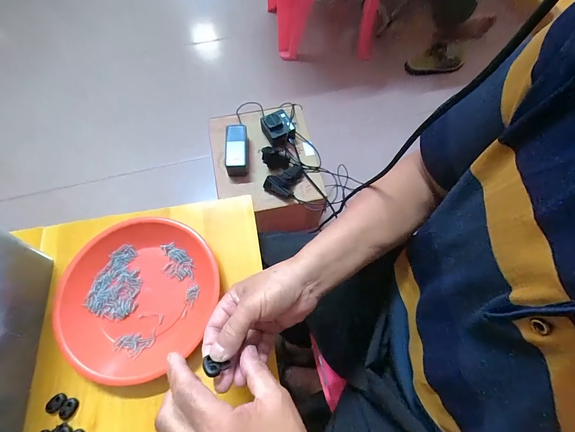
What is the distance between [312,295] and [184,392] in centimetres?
14.4

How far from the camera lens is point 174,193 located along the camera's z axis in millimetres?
1187

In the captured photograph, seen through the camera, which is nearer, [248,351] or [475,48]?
[248,351]

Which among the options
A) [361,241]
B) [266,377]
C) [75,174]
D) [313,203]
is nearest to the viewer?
[266,377]

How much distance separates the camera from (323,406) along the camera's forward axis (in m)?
0.612

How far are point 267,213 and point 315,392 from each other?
434 millimetres

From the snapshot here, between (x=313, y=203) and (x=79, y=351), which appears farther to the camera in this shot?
(x=313, y=203)

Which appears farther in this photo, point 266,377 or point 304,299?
point 304,299

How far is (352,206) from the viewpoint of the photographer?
0.362 meters

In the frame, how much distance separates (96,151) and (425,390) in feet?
3.655

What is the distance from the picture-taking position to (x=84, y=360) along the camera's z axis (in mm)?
333

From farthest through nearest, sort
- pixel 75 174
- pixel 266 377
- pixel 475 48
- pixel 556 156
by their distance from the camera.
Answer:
pixel 475 48 > pixel 75 174 > pixel 266 377 > pixel 556 156

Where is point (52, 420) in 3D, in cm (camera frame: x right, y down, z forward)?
(-26.7, 23.1, 32.2)

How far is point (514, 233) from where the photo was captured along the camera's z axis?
214mm

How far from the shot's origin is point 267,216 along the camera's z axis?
2.441ft

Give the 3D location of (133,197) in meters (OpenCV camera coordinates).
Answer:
(-0.607, -0.075, 1.122)

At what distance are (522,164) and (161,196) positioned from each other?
118.8 centimetres

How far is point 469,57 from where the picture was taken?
118.9cm

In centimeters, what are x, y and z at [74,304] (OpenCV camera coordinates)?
(-26.9, 11.1, 35.9)

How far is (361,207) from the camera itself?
1.166 ft

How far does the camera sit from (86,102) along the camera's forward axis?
2.799 ft

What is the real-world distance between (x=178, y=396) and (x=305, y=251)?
0.173 m

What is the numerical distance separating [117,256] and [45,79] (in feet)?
3.025
